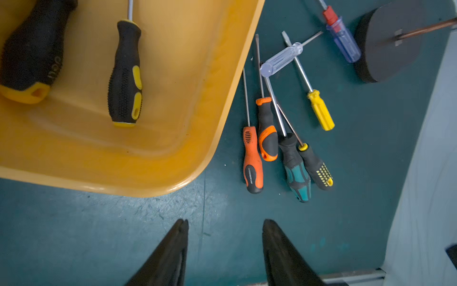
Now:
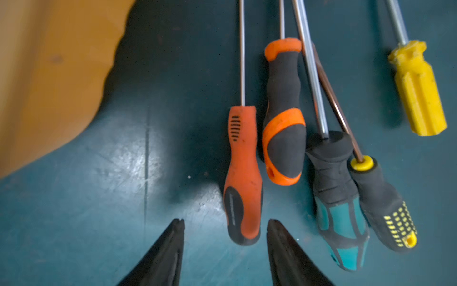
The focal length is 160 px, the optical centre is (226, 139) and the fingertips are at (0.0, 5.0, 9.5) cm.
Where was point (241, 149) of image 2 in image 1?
[251, 146]
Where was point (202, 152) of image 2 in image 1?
[230, 151]
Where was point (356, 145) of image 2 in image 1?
[299, 139]
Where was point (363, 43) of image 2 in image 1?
[296, 92]
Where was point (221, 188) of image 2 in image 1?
[242, 168]
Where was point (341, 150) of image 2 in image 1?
[292, 140]
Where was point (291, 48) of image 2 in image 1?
[267, 101]
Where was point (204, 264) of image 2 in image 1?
[237, 210]
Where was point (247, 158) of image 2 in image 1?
[254, 150]
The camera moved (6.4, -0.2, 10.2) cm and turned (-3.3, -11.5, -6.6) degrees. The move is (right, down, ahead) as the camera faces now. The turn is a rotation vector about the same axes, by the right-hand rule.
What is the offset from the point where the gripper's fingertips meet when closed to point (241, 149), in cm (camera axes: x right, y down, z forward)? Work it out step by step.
Same point in image 1: (251, 146)
Lens distortion: small
Corrected for the turn = (251, 146) rotated by (3.3, 11.5, 6.6) degrees = (285, 142)
Parallax in x = 285 - 241 = 44 px
Pixels from centre = 285 - 226 = 59 px
Depth = (focal length · move right - pixels from centre · move ahead) / parallax = (160 · 6.4 - 59 · 10.2) / 44 = (1024 - 601.8) / 44 = 422.2 / 44 = 9.6 cm
Right of the camera = (x - centre x) · depth / focal length = (241 - 226) · 9.6 / 160 = 0.9 cm
Down from the camera = (y - centre y) · depth / focal length = (149 - 139) · 9.6 / 160 = 0.6 cm
Offset = (right, down, depth) - fingertips = (0.9, 0.6, 9.6) - (0.0, 5.0, 9.5) = (0.9, -4.4, 0.1) cm
Between the fingers? no
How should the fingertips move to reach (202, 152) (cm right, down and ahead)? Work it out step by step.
Same point in image 1: (230, 151)
Lens distortion: small
Corrected for the turn = (230, 151) rotated by (3.3, 11.5, 6.6) degrees = (262, 144)
Parallax in x = 262 - 202 = 60 px
Pixels from centre = 262 - 226 = 36 px
Depth = (focal length · move right - pixels from centre · move ahead) / parallax = (160 · 6.4 - 36 · 10.2) / 60 = (1024 - 367.2) / 60 = 656.8 / 60 = 10.9 cm
Right of the camera = (x - centre x) · depth / focal length = (202 - 226) · 10.9 / 160 = -1.6 cm
Down from the camera = (y - centre y) · depth / focal length = (152 - 139) · 10.9 / 160 = 0.9 cm
Offset = (right, down, depth) - fingertips = (-1.6, 0.9, 10.9) - (0.0, 5.0, 9.5) = (-1.6, -4.1, 1.4) cm
Between the fingers? no
